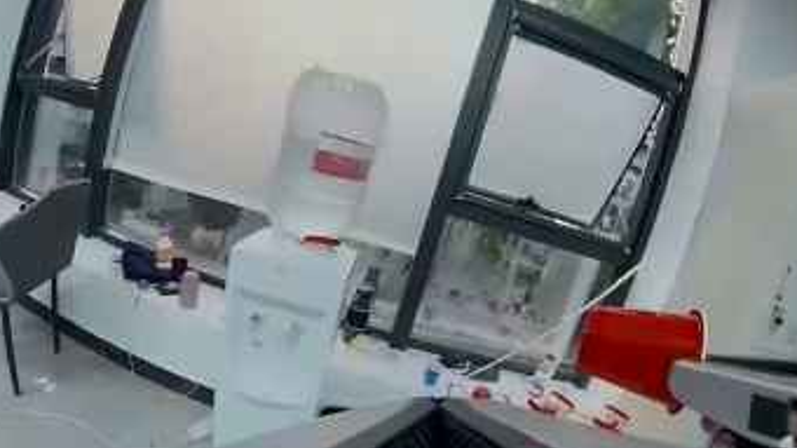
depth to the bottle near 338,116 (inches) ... 32.1
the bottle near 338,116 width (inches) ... 9.0
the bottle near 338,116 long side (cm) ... 41.7
